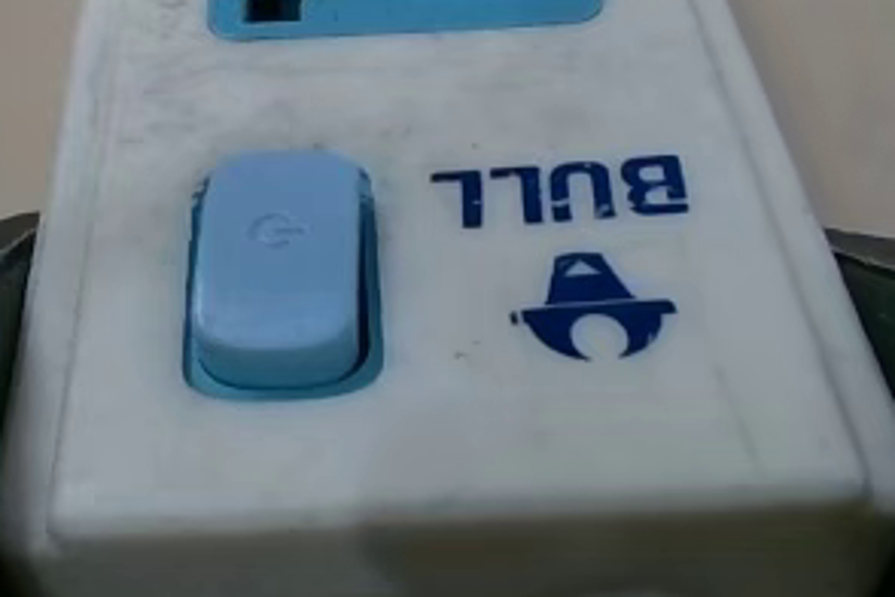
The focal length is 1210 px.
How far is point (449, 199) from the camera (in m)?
0.081
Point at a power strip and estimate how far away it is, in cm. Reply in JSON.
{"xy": [449, 379], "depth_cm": 7.2}
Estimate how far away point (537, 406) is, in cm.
7.1
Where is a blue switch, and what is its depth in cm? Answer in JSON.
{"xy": [287, 251], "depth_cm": 7.6}
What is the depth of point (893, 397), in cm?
7.4
